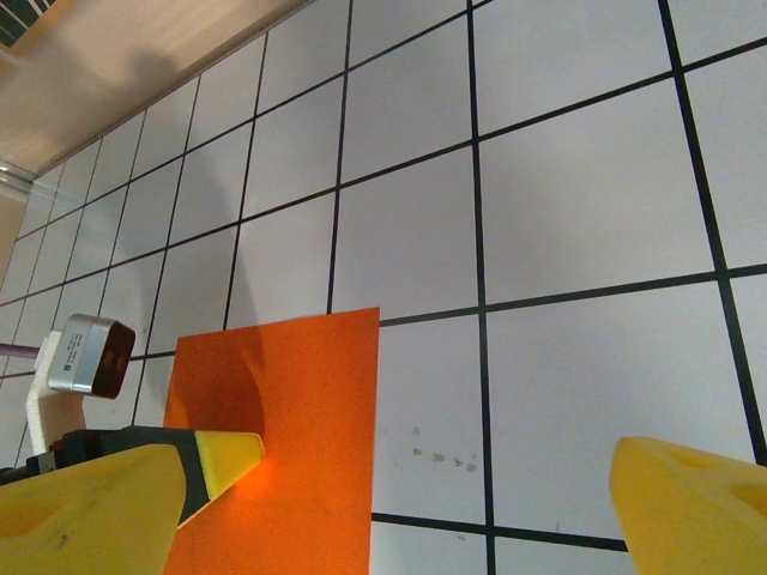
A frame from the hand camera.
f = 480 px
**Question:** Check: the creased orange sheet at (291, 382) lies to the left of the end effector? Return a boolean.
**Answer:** True

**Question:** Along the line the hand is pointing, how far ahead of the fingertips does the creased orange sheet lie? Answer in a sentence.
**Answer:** Along the tool axis, the creased orange sheet sits beyond the tool tip by 0.169 metres.

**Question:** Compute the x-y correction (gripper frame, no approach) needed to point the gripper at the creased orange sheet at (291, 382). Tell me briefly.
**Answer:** Go 0.059 metres left and 0.108 metres down.

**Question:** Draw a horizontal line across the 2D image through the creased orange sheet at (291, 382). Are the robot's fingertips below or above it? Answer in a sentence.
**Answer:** In the 2D image, the robot's fingertips are below the creased orange sheet at (291, 382).

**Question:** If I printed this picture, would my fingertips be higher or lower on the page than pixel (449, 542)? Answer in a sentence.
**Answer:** In the picture, the fingertips appear higher than pixel (449, 542).

